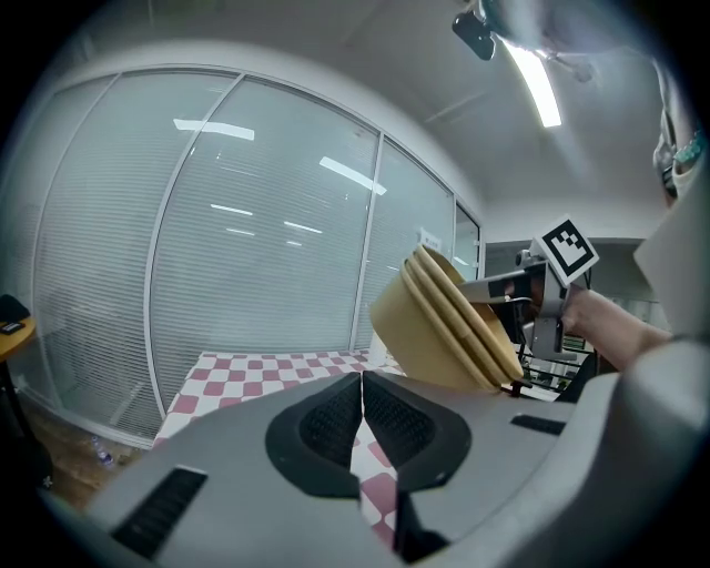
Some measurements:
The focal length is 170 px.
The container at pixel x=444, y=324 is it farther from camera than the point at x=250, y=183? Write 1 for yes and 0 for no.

0

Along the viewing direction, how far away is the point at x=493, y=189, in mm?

It's roughly 2101 mm from the lens.

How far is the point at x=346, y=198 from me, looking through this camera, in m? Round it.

It's roughly 0.94 m from the lens.

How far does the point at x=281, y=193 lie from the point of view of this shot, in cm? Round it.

Somewhere near 75 cm.

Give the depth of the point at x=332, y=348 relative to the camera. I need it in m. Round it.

0.94 m.

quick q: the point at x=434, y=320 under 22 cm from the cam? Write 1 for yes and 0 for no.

1

